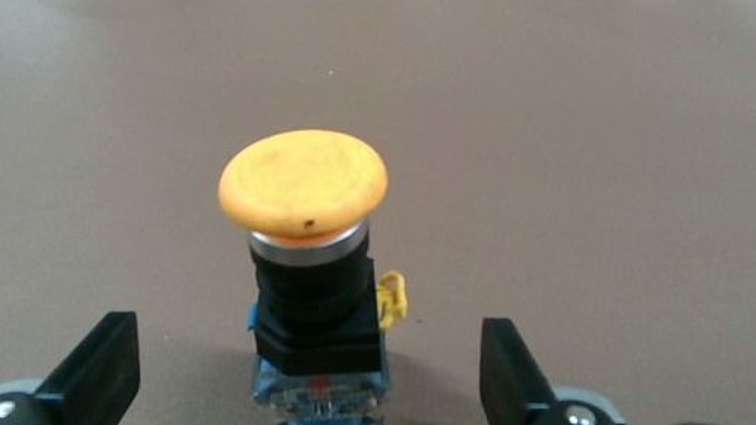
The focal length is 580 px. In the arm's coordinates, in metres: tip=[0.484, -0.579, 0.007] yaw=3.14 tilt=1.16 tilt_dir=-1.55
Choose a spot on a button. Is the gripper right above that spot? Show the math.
Button: pixel (304, 186)
Spot straight below the gripper: (310, 349)
Offset right in the picture ≈ 0.004 m
Offset up in the picture ≈ -0.009 m, ignoring height (the point only appears above the landing spot because of the viewpoint)
Picture right, in the arm's axes = (cos(yaw), sin(yaw)) = (cos(3.14), sin(3.14)) = (-1.000, 0.002)
Picture up, in the arm's axes = (-sin(yaw), cos(yaw)) = (-0.002, -1.000)
Move = offset right · picture right + offset up · picture up = 0.004 · (-1.000, 0.002) + (-0.009) · (-0.002, -1.000) = (-0.004, 0.009) m
Target = tip + move = (0.484, -0.579) + (-0.004, 0.009) = (0.480, -0.570) m
Distance to move = √((-0.004)² + 0.009²) = 0.010 m
Lined up (within 0.02 m)? 0.010 < 0.02, so yes
